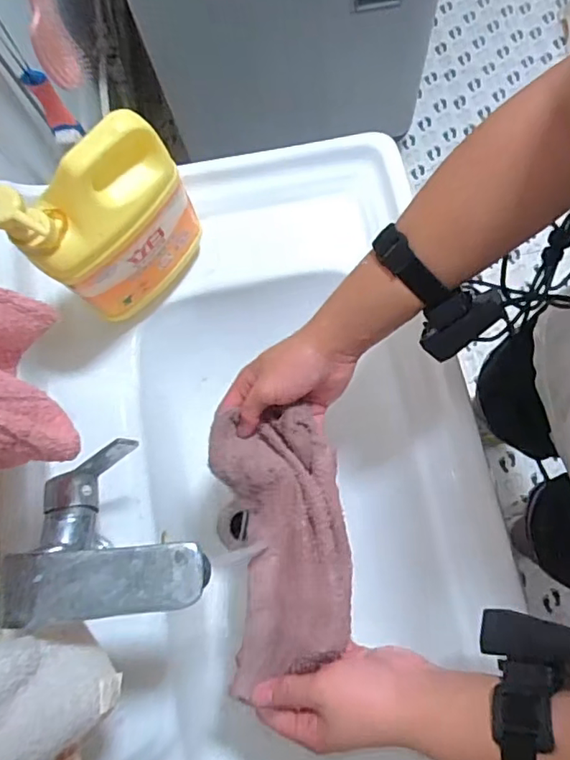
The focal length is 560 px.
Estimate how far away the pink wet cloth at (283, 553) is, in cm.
46.5
